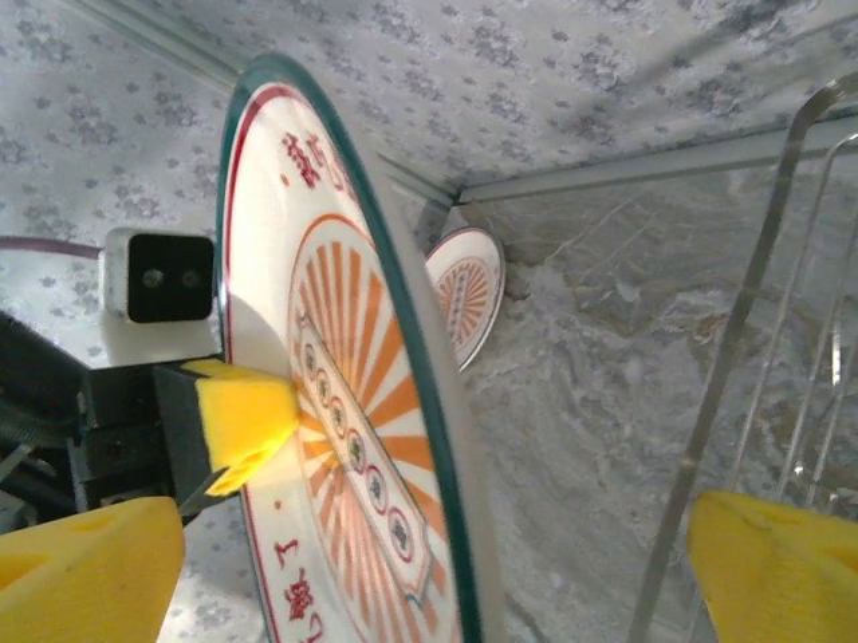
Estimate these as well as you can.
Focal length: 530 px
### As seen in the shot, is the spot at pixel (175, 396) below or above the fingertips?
above

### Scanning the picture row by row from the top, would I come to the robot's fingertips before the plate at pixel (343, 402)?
no

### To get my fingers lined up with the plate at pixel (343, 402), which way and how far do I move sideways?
2.4 cm to the left

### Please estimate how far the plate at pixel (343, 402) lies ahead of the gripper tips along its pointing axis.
5.0 cm

